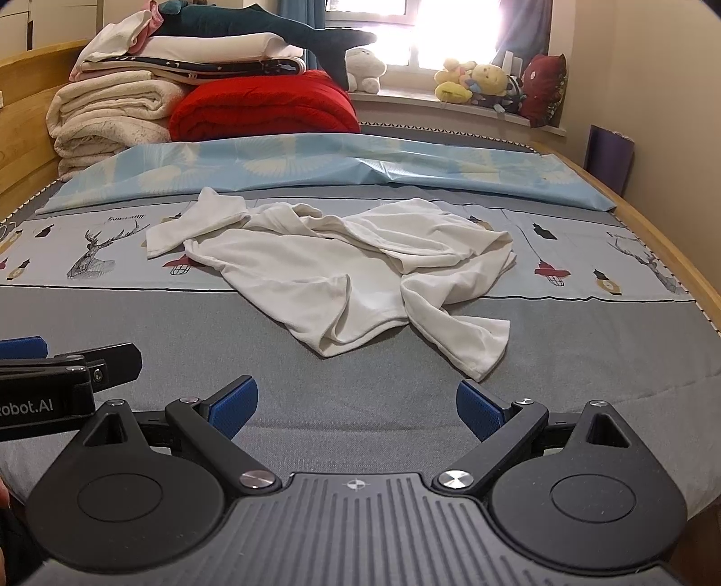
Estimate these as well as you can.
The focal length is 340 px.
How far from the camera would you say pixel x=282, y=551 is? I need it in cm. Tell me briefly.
Approximately 4.0 cm.
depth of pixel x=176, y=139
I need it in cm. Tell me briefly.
Maybe 82.6 cm.
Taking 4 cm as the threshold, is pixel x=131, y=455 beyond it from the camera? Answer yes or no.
yes
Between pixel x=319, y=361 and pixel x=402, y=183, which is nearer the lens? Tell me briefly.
It looks like pixel x=319, y=361 is nearer.
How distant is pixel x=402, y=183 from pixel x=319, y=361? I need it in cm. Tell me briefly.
That's roughly 54.6 cm.
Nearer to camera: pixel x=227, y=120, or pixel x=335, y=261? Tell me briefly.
Closer: pixel x=335, y=261
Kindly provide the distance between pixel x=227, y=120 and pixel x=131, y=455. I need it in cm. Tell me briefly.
That's roughly 97.8 cm.
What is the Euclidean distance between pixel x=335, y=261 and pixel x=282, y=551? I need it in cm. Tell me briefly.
That's roughly 46.4 cm.
